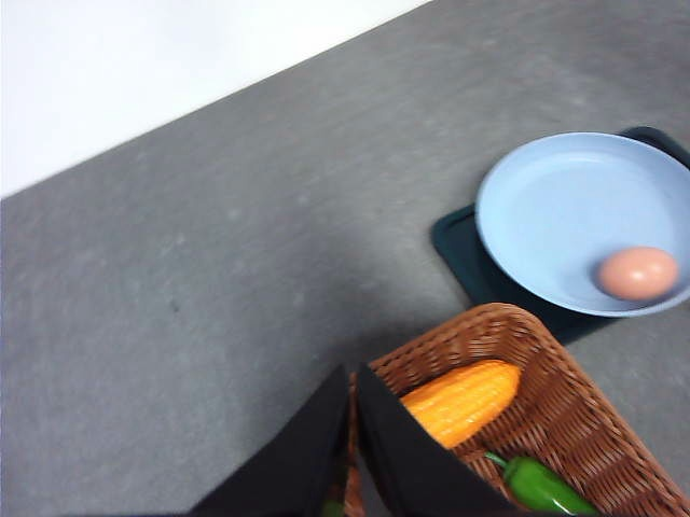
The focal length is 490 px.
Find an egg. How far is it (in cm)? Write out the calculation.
Pixel: (636, 274)
Endpoints: (638, 247), (638, 299)
Size in pixels = 299 - 247 = 52 px
Actual size ≈ 4.4 cm
Depth = focal length · actual size / size in pixels = 490 · 4.4 / 52 = 41.5 cm
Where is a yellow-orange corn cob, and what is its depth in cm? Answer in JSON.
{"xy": [460, 401], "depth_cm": 36.0}
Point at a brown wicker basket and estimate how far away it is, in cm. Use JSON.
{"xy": [559, 422], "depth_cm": 36.8}
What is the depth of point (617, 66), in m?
0.596
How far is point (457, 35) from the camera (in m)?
0.677
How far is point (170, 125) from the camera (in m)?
0.678
